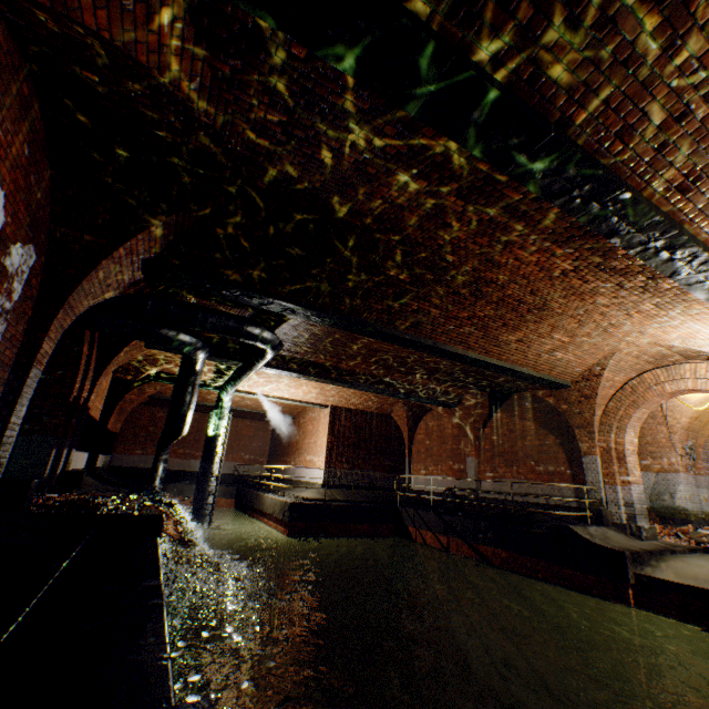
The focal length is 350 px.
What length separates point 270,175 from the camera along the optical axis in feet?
15.4

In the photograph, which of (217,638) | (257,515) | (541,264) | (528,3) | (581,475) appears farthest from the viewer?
(257,515)

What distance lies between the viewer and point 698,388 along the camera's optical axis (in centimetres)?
946

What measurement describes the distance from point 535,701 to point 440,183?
41.5ft

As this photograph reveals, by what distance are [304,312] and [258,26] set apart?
5.00 metres

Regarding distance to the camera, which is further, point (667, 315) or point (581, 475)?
point (581, 475)

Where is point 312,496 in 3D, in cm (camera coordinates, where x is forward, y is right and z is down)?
(1530, -179, 615)

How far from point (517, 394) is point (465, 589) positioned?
7265 mm

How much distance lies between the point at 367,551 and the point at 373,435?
221 inches

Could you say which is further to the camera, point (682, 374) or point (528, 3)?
point (682, 374)

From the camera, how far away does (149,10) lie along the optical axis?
2750 mm

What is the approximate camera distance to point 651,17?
2.76m

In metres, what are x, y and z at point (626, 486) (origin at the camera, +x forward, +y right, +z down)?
(10.41, 7.99, 3.89)

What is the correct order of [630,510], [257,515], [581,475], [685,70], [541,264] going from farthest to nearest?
[257,515]
[581,475]
[630,510]
[541,264]
[685,70]

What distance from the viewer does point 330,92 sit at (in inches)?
133

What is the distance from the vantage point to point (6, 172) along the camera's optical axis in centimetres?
366

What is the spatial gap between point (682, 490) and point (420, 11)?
688 inches

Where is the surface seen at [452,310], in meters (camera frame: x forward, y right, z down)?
(7.80, 2.16, -0.96)

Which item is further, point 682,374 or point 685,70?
point 682,374

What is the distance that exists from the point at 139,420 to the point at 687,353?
26.1 m

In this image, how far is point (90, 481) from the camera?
445 inches

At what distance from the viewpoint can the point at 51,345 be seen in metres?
5.41

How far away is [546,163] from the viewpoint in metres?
3.68
